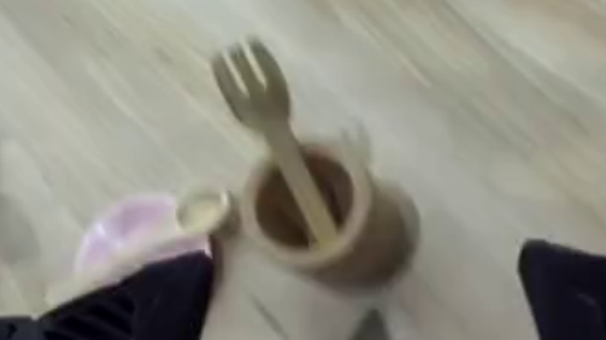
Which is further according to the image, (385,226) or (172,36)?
(172,36)

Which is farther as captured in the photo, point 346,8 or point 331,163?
point 346,8

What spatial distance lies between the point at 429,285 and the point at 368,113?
0.096 m

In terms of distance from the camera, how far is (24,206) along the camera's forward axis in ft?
1.331

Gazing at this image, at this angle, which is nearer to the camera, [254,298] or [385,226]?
[385,226]

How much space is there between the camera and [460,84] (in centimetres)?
34.0

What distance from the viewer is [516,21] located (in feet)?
1.119

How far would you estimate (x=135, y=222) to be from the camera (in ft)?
1.209

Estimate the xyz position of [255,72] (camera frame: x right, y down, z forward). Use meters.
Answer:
(-0.018, -0.038, 0.269)

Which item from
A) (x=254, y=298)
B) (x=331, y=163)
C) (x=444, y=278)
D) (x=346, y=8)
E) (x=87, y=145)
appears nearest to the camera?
(x=331, y=163)

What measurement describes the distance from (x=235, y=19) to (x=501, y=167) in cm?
18.0

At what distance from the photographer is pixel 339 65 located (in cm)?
36.8

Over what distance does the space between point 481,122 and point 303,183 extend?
10.0 centimetres

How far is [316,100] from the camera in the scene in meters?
0.365

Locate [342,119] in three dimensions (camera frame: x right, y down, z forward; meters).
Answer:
(0.021, -0.027, 0.356)

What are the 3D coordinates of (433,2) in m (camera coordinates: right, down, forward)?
(0.070, -0.089, 0.361)

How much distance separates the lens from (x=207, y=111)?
38.6cm

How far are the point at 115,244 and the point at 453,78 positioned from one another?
0.199m

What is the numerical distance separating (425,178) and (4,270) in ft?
0.799

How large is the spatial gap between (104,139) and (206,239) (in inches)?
4.06

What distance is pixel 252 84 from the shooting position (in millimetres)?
266

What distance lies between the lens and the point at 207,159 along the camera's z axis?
0.375 meters

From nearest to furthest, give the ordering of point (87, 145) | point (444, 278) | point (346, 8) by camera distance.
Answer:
1. point (444, 278)
2. point (346, 8)
3. point (87, 145)
